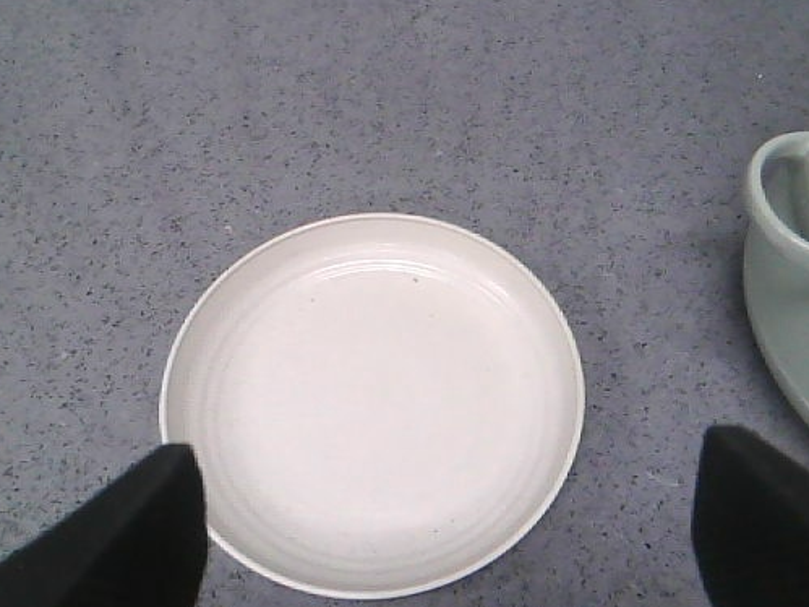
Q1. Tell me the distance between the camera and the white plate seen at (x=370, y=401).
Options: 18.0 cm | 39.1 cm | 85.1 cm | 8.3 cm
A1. 39.1 cm

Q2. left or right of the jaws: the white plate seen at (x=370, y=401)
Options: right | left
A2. left

